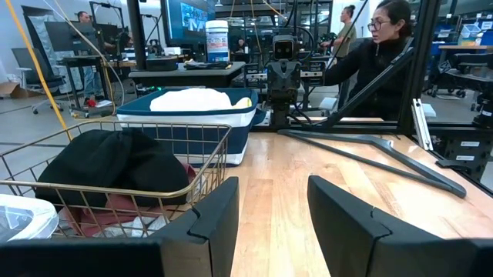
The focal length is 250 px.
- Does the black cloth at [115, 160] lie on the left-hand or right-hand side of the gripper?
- left
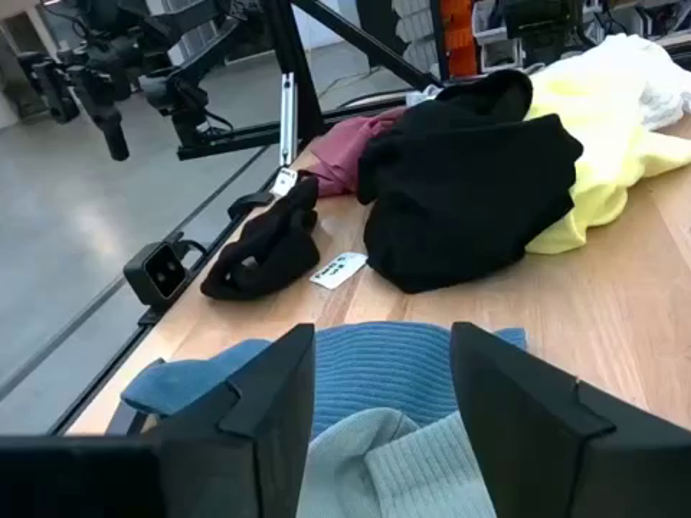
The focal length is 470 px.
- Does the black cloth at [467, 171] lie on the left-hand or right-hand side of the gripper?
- right
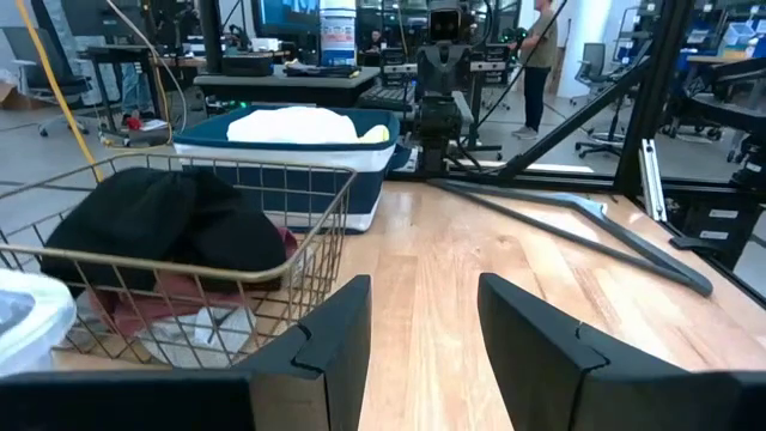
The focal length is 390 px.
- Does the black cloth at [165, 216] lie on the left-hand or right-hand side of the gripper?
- left
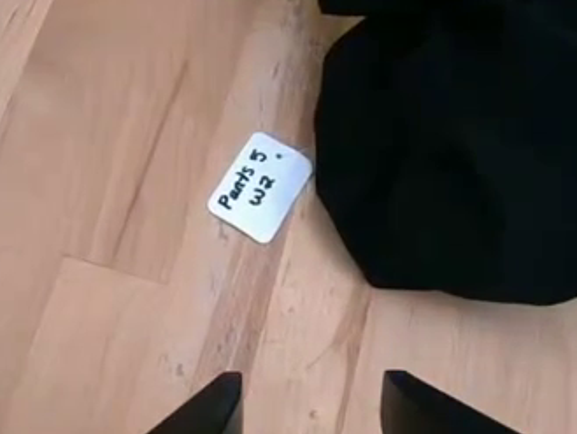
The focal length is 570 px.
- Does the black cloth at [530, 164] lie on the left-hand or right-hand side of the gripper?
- right
